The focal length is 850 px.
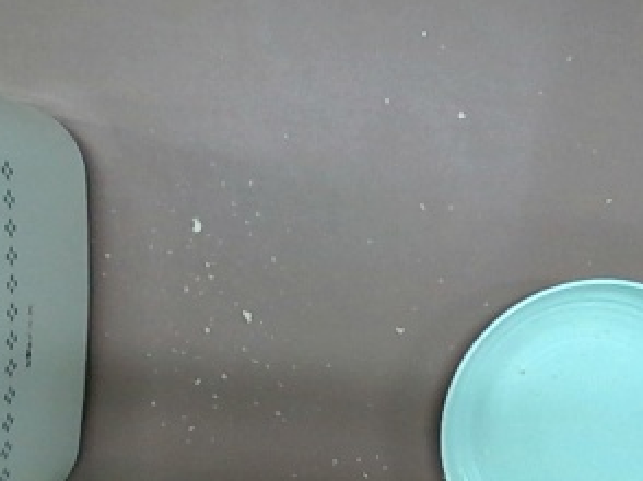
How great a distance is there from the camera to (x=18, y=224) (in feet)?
1.335

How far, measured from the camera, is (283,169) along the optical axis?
1.780ft

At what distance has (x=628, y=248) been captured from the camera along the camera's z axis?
1.782 ft

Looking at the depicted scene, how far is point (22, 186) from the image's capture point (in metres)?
0.416

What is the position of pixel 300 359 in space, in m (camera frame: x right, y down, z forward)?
(-0.013, 0.077, 0.544)

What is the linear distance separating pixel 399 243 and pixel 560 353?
0.126m

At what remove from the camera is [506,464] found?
540mm

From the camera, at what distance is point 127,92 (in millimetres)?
541

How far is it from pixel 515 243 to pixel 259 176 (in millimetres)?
169

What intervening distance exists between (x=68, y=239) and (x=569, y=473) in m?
0.346

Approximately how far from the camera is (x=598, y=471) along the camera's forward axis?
1.777 feet

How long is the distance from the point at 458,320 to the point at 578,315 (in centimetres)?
7.7

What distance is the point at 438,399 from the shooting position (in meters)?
0.545

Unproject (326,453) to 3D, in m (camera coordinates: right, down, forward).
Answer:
(0.004, 0.139, 0.546)

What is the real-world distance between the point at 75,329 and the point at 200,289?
0.083 meters

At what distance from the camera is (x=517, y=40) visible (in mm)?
541

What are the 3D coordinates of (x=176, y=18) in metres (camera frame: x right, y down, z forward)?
(-0.091, -0.139, 0.541)

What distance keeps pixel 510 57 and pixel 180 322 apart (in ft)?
0.885
